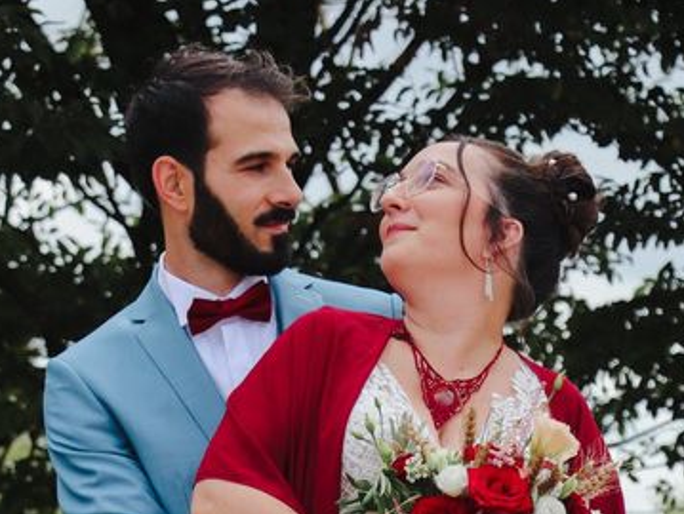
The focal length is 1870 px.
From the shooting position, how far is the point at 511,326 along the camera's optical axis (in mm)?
3676

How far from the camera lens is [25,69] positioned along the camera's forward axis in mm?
7994

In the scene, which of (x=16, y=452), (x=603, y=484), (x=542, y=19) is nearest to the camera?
(x=603, y=484)

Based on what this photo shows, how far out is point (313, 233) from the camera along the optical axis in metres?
8.86

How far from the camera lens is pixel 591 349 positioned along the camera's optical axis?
8619 mm

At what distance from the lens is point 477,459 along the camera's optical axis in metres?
3.04

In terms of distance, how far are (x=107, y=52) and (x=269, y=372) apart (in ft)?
17.8

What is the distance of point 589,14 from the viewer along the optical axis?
836 cm

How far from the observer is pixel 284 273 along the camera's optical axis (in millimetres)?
4004

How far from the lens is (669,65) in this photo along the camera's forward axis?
352 inches

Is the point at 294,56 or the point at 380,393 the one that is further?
the point at 294,56

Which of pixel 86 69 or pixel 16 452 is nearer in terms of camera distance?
pixel 86 69

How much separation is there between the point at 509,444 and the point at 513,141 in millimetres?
5872

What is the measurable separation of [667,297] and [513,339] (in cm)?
98

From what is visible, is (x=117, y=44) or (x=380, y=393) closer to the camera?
(x=380, y=393)

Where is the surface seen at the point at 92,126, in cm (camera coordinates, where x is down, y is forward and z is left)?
(-52, 754, 100)

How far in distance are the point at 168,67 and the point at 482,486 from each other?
57.0 inches

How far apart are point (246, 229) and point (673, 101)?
5.51 metres

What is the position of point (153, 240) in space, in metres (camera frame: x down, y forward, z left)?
(-0.08, 8.81, 0.88)

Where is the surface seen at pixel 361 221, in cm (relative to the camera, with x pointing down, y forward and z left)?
(-17, 882, -9)

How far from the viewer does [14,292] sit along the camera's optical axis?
869 cm

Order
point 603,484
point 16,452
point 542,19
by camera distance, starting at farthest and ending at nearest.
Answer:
1. point 16,452
2. point 542,19
3. point 603,484

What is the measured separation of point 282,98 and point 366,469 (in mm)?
1009
